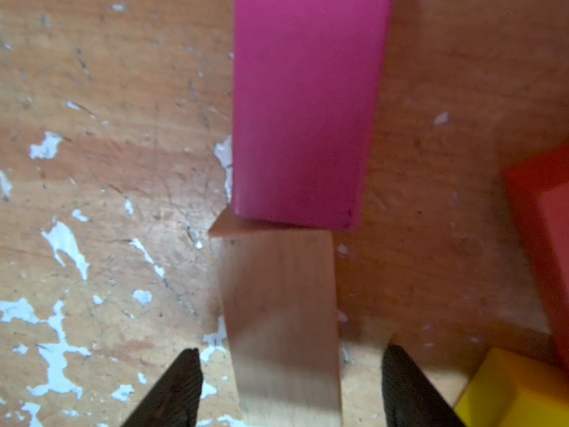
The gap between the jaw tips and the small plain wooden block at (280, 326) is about 2 cm.
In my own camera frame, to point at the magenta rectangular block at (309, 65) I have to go up.
